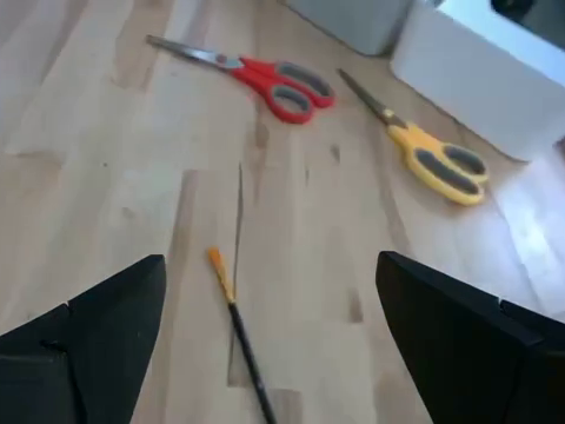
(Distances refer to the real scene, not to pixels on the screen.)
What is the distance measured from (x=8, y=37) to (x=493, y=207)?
1.531 feet

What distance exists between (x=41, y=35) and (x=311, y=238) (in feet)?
1.03

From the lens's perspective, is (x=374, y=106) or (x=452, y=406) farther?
(x=374, y=106)

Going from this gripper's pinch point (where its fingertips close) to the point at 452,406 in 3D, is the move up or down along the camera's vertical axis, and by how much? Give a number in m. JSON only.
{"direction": "down", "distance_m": 0.021}

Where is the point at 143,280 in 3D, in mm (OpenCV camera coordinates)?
(-31, 15, 82)

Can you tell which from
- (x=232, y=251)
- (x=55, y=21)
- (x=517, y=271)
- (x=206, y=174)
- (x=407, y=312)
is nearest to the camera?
(x=407, y=312)

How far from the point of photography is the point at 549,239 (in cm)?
34.8

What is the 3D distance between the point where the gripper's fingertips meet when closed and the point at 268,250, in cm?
16.3

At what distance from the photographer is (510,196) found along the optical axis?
1.210 ft

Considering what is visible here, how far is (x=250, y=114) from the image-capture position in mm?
346

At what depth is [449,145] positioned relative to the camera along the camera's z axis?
0.38 m

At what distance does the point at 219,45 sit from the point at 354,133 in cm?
17.0

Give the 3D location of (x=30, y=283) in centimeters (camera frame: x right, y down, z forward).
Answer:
(-15.3, 4.3, 21.6)

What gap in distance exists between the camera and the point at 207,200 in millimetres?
282

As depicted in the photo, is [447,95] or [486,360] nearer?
[486,360]

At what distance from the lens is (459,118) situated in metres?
0.41

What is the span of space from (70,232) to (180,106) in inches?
5.86

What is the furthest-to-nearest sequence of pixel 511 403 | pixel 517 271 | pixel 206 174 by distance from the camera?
pixel 517 271
pixel 206 174
pixel 511 403

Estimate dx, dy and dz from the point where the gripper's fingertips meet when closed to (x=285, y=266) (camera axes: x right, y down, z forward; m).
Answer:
(0.002, 0.020, 0.158)

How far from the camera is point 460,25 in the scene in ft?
1.19

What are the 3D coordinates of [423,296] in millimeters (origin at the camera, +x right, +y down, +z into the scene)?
(31, 19, 89)

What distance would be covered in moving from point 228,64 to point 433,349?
1.136 ft

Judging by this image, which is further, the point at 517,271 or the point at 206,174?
the point at 517,271

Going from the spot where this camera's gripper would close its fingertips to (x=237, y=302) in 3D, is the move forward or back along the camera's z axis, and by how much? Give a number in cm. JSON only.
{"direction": "forward", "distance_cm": 13.5}

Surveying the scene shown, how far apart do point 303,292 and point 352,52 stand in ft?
1.01

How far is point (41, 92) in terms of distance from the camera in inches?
11.76

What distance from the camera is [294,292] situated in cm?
25.9
